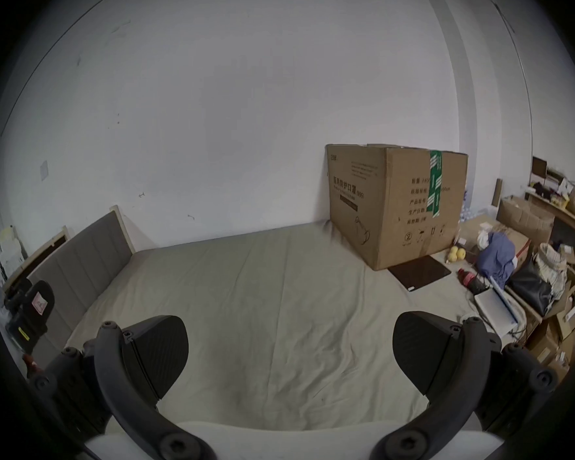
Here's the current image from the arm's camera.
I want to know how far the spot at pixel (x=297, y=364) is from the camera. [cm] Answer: Somewhere near 42.0cm.
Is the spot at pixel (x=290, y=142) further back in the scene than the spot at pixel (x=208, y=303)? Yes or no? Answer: Yes.
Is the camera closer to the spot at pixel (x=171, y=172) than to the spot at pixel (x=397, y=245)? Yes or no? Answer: No.
